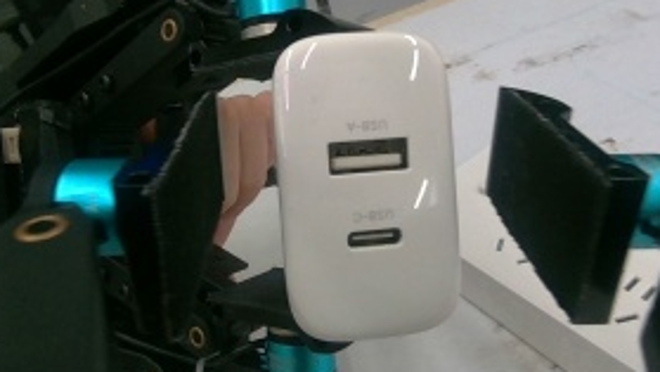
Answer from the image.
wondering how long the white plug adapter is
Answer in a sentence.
The maximum extent of the white plug adapter is roughly 5 cm.
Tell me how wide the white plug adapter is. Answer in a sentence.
The white plug adapter is roughly 3 cm across.
